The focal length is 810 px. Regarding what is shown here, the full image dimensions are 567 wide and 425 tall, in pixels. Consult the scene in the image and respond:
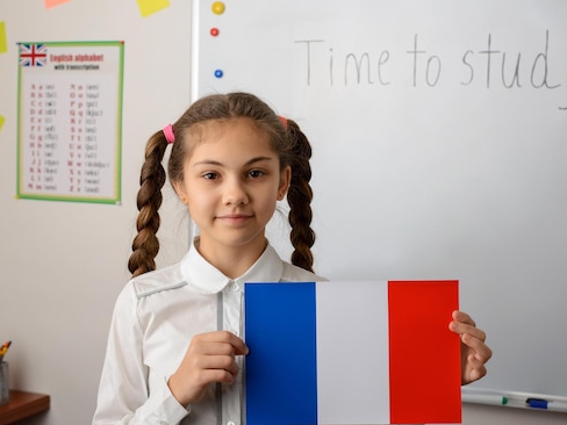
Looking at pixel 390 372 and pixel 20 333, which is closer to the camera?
pixel 390 372

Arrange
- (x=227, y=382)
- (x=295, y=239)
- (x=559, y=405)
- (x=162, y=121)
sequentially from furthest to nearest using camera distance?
(x=162, y=121)
(x=559, y=405)
(x=295, y=239)
(x=227, y=382)

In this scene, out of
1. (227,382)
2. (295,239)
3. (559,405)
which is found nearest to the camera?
(227,382)

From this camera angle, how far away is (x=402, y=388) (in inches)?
44.1

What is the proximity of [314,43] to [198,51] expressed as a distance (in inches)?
12.3

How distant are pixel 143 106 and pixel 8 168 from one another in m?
0.49

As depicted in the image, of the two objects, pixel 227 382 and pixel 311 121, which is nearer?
pixel 227 382

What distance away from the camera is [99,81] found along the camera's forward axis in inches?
86.4

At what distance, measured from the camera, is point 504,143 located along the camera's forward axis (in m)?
1.82

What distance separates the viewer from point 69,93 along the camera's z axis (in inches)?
87.9

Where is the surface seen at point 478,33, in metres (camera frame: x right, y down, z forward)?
(0.44, -0.40, 1.82)

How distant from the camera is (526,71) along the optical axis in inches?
70.6

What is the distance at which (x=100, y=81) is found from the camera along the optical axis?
219cm

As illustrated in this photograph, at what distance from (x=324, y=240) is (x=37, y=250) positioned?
875mm

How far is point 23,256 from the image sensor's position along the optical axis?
2323 millimetres

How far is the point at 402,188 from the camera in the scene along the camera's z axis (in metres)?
1.89

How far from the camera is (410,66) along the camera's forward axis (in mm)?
1874

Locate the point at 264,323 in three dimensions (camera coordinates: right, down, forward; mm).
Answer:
(-26, 151, 1104)

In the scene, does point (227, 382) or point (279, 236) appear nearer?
point (227, 382)

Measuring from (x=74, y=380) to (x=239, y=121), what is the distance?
4.33 ft

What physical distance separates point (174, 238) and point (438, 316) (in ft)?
3.59

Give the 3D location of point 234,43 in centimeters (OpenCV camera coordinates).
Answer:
(-12, -42, 201)

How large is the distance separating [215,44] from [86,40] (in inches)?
16.1
